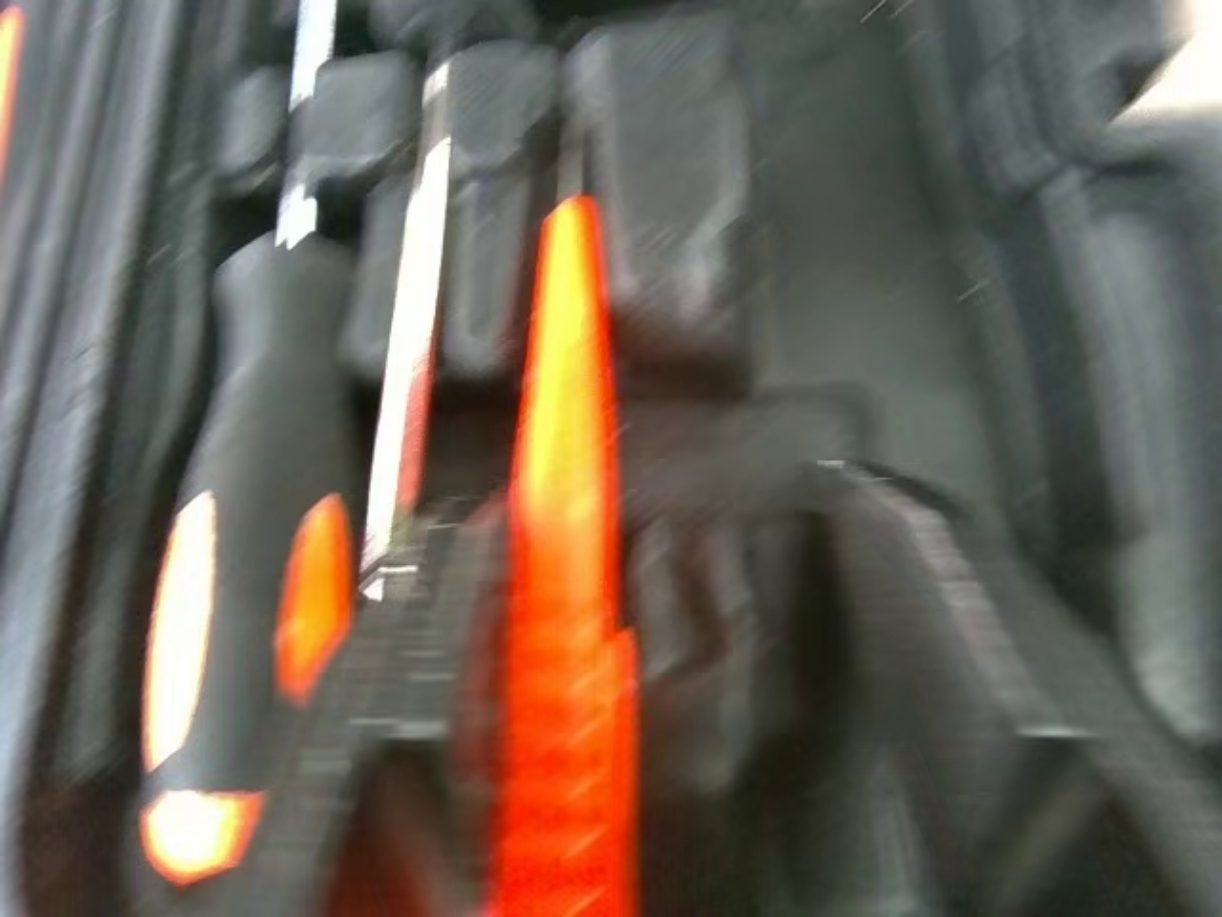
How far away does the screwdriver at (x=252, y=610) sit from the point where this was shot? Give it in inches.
3.4 inches
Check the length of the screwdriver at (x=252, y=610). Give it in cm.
8.0 centimetres
